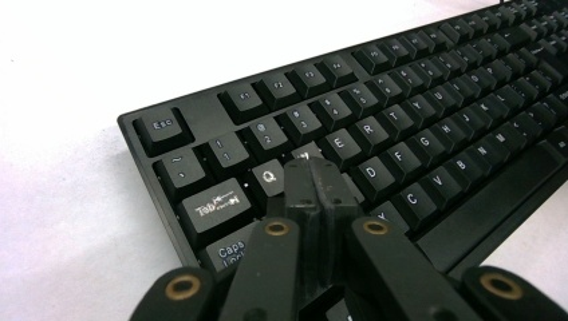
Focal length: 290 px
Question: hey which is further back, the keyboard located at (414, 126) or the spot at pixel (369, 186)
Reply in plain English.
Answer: Of the two, the keyboard located at (414, 126) and the spot at pixel (369, 186), the farther is the keyboard located at (414, 126).

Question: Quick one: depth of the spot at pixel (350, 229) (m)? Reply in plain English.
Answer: Relative to the camera, the spot at pixel (350, 229) sits at a depth of 0.067 meters.

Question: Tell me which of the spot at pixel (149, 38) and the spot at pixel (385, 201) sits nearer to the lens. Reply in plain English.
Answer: Of the spot at pixel (149, 38) and the spot at pixel (385, 201), the shallower in depth is the spot at pixel (385, 201).

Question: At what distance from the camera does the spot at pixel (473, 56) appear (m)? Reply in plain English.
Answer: The estimated depth of the spot at pixel (473, 56) from the camera is 0.187 meters.

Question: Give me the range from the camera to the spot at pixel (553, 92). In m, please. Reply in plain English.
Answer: Seen from the camera, the spot at pixel (553, 92) lies at a depth of 0.192 meters.

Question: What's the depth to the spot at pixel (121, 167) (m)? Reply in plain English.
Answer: Along the camera's viewing axis, the spot at pixel (121, 167) is 0.126 meters out.

